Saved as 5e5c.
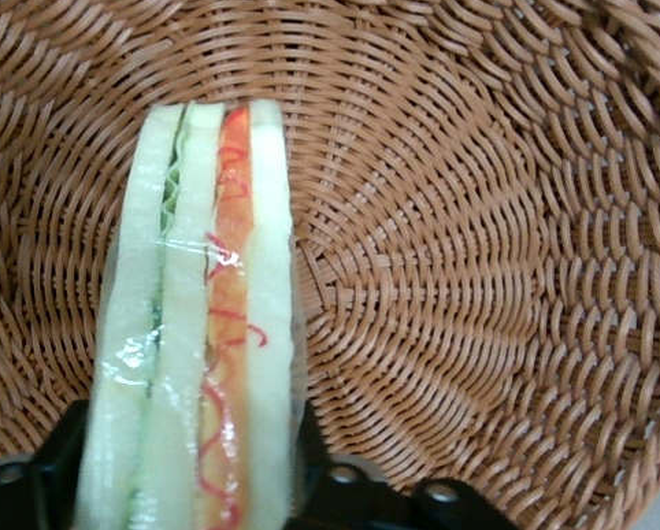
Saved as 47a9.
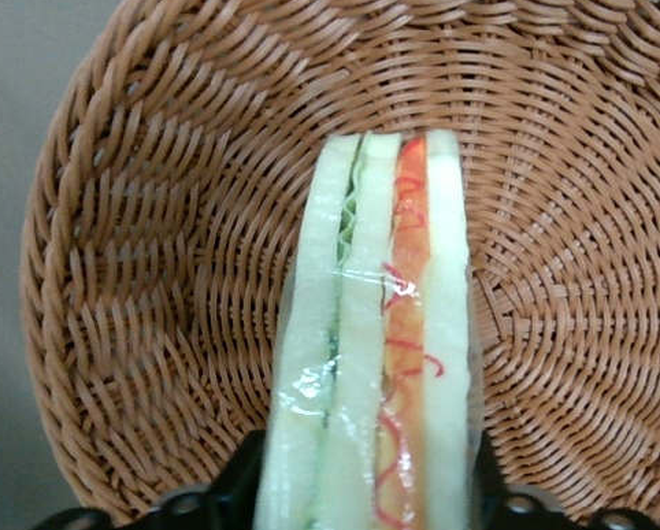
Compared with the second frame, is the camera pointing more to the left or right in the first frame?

right

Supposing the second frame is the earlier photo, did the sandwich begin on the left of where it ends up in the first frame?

no

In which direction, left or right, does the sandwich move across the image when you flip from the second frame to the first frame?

left

